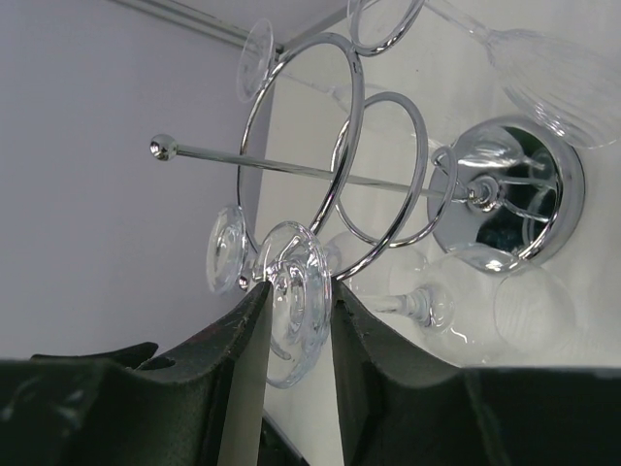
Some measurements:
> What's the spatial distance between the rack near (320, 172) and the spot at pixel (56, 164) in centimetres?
64.0
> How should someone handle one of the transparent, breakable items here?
Gently, by the stem, without squeezing hard
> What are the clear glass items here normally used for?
Drinking wine or other drinks
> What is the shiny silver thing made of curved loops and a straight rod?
It is a metal rack for holding stemmed glasses.
